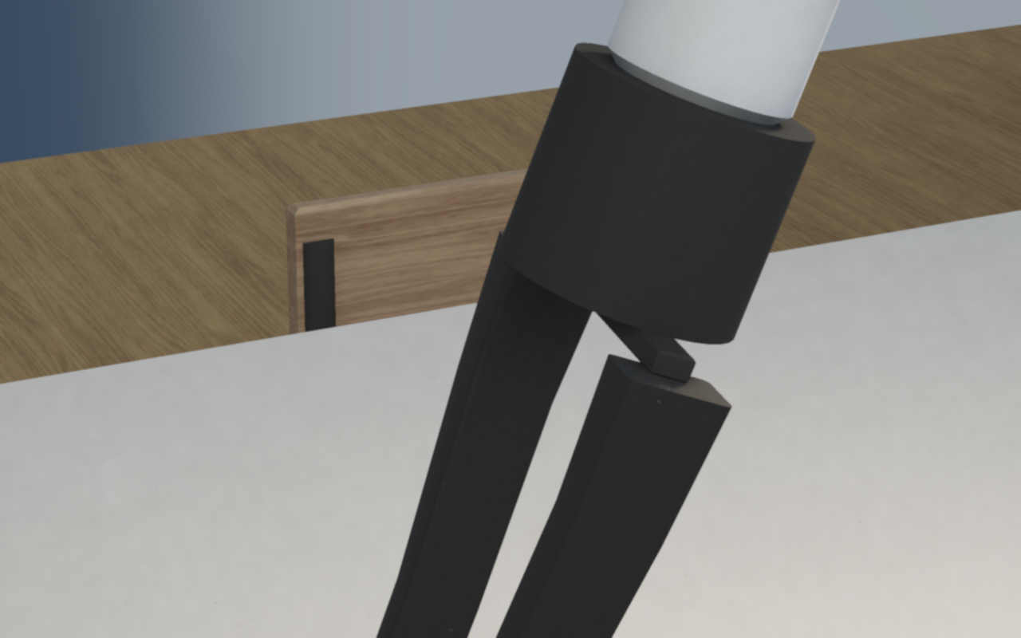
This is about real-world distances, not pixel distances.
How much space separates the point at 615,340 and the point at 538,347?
1.121 meters

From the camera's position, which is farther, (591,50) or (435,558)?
(435,558)

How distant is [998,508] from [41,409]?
0.613 metres

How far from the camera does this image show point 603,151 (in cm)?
60.1

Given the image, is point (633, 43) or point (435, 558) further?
point (435, 558)

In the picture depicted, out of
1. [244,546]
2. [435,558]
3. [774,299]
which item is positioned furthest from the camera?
[774,299]

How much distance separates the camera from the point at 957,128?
5.136 metres

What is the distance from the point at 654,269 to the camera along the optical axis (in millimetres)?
602

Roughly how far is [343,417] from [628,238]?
1.086 m

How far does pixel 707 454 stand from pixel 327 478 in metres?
1.009

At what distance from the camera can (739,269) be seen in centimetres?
61.2

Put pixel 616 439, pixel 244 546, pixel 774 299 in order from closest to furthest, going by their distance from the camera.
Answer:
pixel 616 439 → pixel 244 546 → pixel 774 299

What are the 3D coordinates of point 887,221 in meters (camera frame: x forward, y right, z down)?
(4.640, 0.674, -0.175)

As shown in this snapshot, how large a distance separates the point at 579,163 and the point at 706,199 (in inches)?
1.22

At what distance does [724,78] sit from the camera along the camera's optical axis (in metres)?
0.598

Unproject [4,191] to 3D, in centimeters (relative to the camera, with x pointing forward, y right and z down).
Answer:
(476.3, -92.9, -23.4)

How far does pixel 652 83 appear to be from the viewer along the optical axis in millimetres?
605

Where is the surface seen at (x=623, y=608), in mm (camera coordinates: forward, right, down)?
(610, 27, 68)

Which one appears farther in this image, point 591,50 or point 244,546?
point 244,546

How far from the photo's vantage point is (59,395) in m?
1.705

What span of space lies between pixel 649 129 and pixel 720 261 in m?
0.037

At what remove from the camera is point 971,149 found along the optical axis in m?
5.017

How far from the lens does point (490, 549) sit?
0.687 m
